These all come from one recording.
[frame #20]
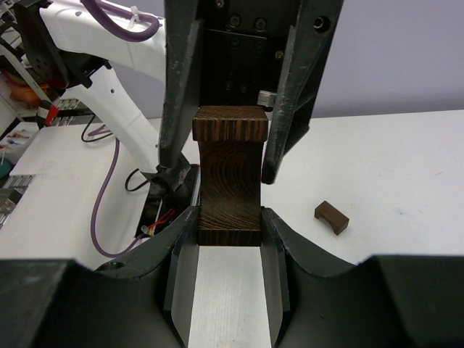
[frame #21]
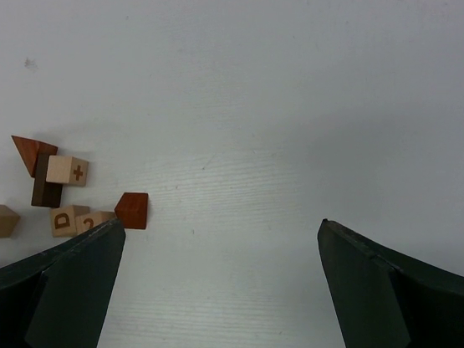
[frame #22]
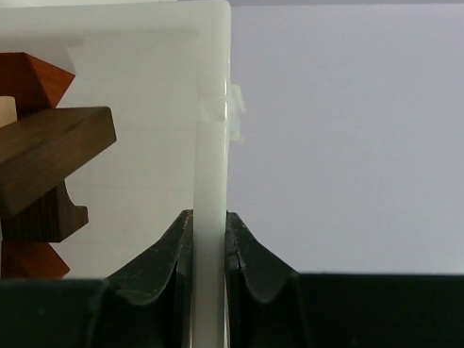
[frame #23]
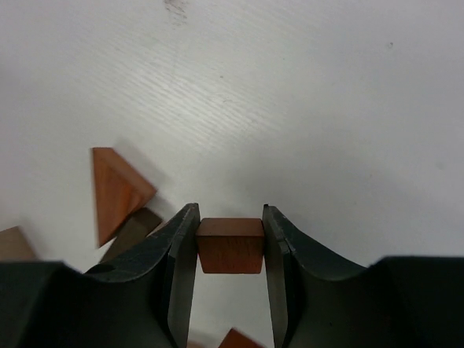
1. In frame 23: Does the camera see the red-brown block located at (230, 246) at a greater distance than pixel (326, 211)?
Nope
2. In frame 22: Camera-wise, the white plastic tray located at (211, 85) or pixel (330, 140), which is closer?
The white plastic tray located at (211, 85)
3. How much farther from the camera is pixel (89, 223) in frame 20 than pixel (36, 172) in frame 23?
45.0 cm
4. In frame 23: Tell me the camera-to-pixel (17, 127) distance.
22.1 cm
